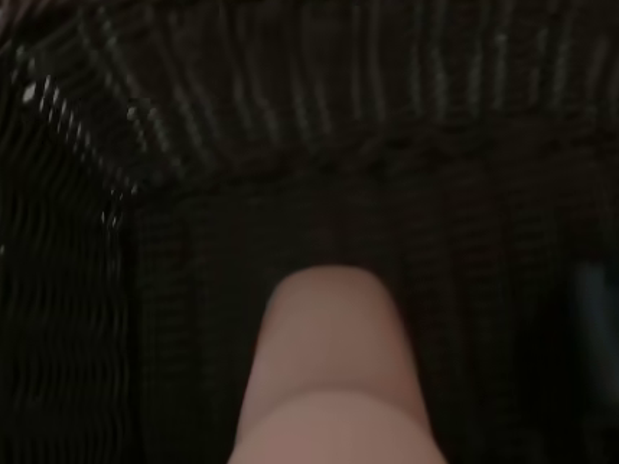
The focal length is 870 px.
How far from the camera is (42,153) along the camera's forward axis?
11.63 inches

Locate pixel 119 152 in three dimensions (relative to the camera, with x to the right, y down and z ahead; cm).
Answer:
(-7.2, -3.0, 33.4)

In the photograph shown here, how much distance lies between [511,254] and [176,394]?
0.459ft

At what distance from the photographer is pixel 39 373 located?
0.900 ft

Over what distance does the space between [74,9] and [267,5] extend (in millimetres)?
58

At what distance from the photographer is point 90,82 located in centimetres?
29.7

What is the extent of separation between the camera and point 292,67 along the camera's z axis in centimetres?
30.5

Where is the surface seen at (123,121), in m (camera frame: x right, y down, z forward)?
(-0.068, -0.040, 0.321)

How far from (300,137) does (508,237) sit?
9.0cm

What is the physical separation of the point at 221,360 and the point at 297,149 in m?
0.089

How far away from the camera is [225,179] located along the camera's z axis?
0.355 m

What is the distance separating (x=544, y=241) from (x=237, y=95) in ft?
0.428

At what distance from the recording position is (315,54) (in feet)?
0.982

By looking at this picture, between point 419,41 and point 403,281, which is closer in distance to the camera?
point 419,41

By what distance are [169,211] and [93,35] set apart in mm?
93

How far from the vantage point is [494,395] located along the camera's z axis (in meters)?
0.327

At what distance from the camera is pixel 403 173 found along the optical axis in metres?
0.351

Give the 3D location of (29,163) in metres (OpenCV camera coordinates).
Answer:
(-0.091, -0.022, 0.287)

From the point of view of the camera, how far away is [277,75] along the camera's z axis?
30.8 cm

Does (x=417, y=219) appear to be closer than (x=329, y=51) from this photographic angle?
No

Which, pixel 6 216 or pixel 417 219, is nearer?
pixel 6 216
